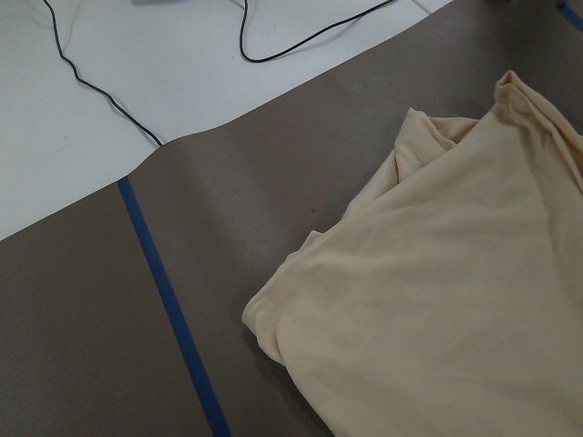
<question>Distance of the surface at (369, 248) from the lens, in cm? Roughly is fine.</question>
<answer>29</answer>
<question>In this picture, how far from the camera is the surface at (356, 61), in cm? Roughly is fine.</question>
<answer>38</answer>
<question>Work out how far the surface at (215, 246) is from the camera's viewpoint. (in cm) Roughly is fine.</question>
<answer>31</answer>
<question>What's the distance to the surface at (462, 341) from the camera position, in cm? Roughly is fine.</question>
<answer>25</answer>
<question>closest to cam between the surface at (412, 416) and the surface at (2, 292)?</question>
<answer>surface at (412, 416)</answer>
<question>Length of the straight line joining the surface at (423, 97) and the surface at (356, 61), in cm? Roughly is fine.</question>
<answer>7</answer>
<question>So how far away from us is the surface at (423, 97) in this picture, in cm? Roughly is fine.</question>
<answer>35</answer>
